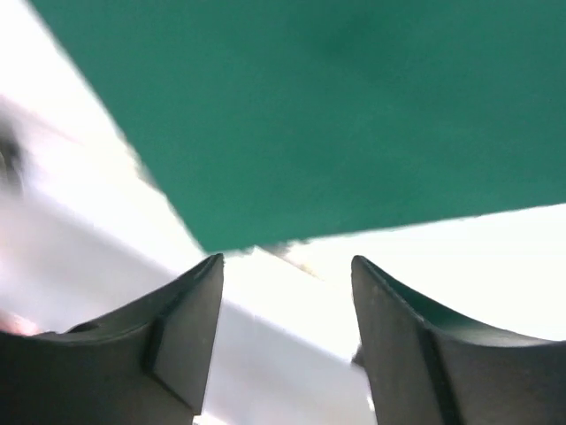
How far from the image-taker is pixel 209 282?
0.398 feet

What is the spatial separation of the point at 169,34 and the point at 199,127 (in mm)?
65

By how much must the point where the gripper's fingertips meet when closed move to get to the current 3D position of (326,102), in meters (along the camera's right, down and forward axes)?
(0.025, -0.092, 0.072)

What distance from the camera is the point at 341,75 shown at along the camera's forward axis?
0.684ft

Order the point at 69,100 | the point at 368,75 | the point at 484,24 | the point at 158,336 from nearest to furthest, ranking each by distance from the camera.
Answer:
the point at 158,336 → the point at 484,24 → the point at 368,75 → the point at 69,100

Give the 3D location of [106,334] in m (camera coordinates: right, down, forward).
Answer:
(-0.035, 0.022, 0.066)

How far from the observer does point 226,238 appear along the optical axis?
0.34 m

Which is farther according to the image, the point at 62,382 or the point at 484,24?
the point at 484,24

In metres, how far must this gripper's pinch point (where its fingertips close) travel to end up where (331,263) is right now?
0.17

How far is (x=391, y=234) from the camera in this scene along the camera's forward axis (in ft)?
0.90

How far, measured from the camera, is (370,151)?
0.768 feet

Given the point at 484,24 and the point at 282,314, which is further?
the point at 282,314

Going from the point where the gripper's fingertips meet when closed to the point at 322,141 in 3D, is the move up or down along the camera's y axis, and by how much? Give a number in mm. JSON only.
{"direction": "up", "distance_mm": 71}

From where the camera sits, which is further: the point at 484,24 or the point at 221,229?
the point at 221,229

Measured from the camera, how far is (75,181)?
1.151 feet

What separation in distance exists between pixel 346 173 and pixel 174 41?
0.15 metres

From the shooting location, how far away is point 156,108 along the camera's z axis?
0.869 feet

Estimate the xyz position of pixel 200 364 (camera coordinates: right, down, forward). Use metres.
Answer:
(-0.029, 0.047, 0.110)

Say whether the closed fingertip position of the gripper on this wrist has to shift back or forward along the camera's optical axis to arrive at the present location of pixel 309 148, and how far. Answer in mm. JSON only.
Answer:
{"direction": "forward", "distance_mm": 97}

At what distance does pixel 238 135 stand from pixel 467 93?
15.2 centimetres

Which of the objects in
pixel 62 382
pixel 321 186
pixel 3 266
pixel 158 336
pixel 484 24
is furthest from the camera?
pixel 3 266

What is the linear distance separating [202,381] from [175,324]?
0.04 metres

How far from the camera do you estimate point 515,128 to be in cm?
19.8

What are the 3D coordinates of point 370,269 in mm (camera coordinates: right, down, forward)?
(28, 18, 120)

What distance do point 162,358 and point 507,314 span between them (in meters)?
0.30

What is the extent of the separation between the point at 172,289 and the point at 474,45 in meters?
0.19

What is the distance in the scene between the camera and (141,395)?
6.9 cm
